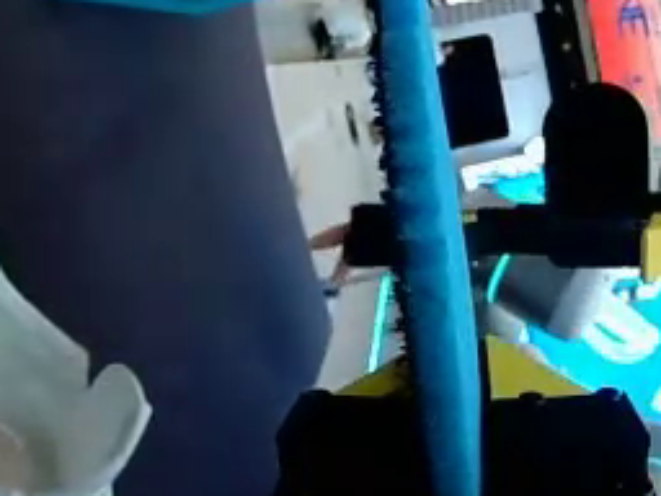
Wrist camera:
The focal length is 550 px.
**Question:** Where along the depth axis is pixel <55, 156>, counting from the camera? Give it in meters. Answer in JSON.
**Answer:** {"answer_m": 0.424}

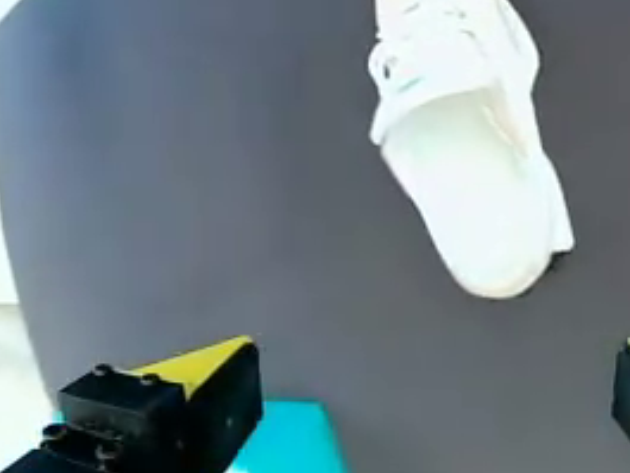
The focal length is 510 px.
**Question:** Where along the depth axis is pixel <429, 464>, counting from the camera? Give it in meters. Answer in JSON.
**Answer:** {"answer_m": 0.474}

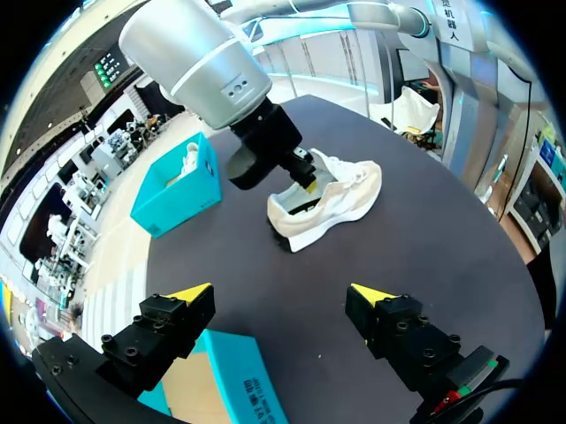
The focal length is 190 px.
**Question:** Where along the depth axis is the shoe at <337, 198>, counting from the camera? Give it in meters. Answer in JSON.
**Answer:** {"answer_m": 0.335}

